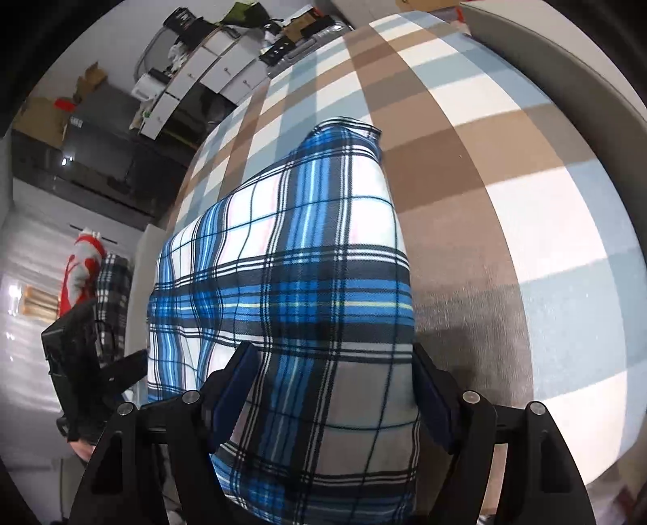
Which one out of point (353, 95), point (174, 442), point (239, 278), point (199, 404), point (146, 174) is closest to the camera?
point (174, 442)

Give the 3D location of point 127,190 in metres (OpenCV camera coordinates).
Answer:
(-1.702, -0.734, 1.490)

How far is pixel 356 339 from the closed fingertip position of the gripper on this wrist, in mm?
27

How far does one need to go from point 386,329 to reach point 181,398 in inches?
3.44

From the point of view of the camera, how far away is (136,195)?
157.5 cm

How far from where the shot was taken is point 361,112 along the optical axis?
195 mm

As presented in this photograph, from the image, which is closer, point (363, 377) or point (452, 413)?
point (452, 413)

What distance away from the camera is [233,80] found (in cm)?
97.0

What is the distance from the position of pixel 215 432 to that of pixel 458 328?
0.12 metres

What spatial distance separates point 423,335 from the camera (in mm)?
124

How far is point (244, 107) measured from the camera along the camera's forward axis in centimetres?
39.4

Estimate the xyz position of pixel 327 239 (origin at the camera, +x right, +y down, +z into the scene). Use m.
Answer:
(-0.001, -0.019, 0.121)

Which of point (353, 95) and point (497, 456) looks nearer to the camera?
point (497, 456)

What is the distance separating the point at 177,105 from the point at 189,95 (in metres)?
0.10

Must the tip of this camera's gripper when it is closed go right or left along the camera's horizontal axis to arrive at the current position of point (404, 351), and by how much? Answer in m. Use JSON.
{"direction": "right", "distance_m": 0.031}

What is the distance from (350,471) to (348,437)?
0.02 m

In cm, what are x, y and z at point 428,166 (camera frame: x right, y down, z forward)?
(6.5, -7.3, 14.3)

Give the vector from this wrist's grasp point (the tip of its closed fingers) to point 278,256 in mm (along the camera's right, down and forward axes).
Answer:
(-29, -48, 5)

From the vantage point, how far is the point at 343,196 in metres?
0.12

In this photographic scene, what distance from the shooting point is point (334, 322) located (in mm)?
111

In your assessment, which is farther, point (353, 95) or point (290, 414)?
point (353, 95)

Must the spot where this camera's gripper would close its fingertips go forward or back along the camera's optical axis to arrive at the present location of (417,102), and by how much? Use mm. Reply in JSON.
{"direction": "forward", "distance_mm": 32}

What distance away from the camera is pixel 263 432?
107 mm

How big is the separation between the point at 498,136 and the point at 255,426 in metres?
0.23

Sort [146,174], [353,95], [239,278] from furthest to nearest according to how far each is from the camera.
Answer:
1. [146,174]
2. [353,95]
3. [239,278]

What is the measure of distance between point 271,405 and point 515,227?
0.520 feet

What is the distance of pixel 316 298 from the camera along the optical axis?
11.7 cm
